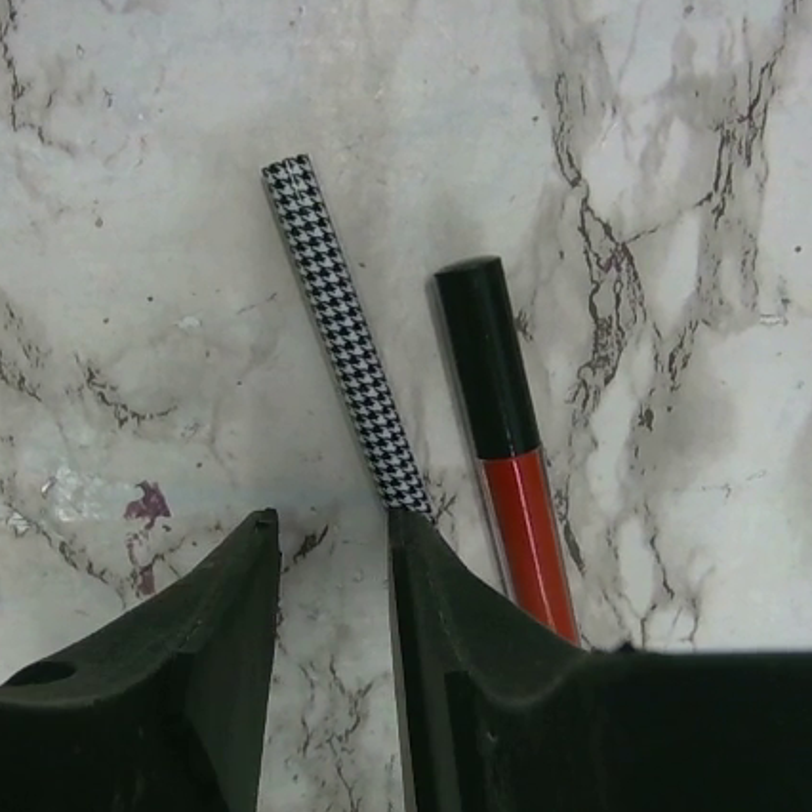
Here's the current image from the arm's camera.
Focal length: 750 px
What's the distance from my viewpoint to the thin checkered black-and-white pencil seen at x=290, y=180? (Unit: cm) 13.7 cm
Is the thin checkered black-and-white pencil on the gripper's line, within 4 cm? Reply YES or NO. NO
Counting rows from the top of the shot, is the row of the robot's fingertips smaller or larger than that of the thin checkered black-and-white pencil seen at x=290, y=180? larger
